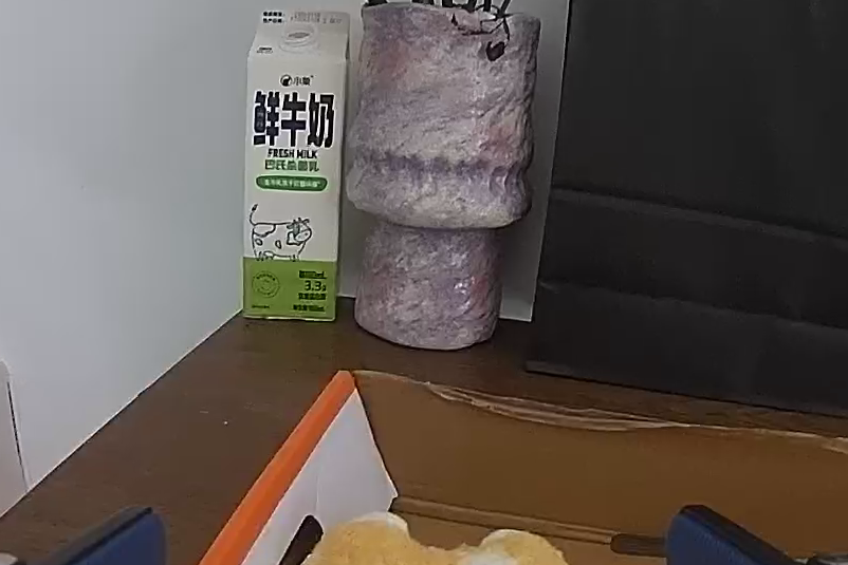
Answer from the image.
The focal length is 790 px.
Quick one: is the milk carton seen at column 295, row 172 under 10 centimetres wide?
Yes.
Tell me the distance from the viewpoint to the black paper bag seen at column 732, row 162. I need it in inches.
19.2 inches.
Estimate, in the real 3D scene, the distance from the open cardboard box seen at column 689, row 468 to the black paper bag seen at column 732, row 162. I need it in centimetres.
23.8 centimetres.
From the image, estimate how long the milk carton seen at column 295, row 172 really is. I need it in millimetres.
239 millimetres.
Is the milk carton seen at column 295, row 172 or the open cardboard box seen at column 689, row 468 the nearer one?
The open cardboard box.
